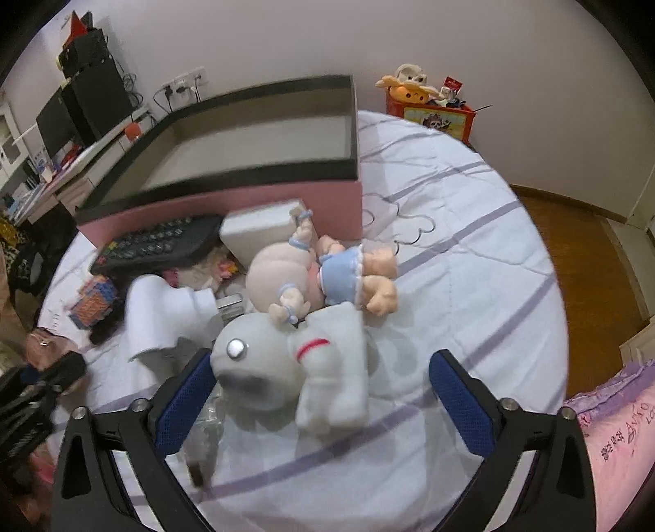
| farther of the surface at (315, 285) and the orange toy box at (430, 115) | The orange toy box at (430, 115) |
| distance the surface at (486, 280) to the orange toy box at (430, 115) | 34.6 inches |
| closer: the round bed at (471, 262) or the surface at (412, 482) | The surface at (412, 482) |
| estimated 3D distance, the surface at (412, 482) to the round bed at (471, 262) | 5.2 inches |
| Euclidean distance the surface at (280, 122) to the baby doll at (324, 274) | 10.7 inches |
